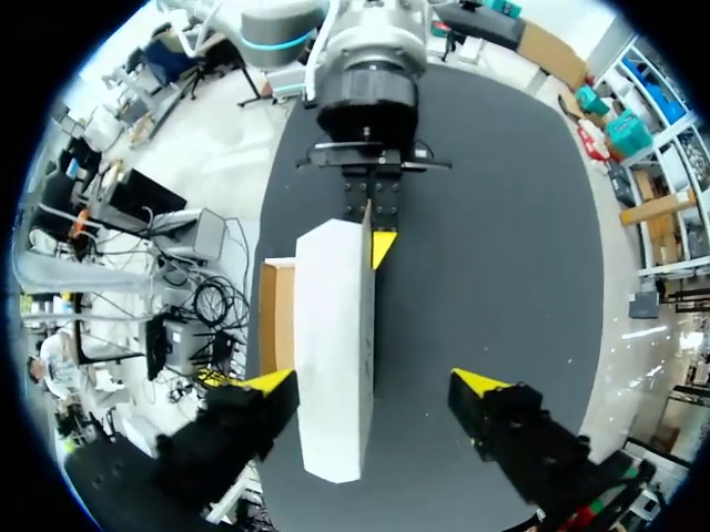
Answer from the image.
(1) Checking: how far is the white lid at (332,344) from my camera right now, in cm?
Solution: 13.1cm
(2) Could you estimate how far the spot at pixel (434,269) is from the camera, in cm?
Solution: 32.3cm
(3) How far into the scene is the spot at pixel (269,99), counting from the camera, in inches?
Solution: 48.7in
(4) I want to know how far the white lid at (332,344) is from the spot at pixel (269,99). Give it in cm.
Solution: 199.5cm
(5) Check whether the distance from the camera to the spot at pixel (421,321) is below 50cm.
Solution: yes
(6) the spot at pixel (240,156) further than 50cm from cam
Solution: yes
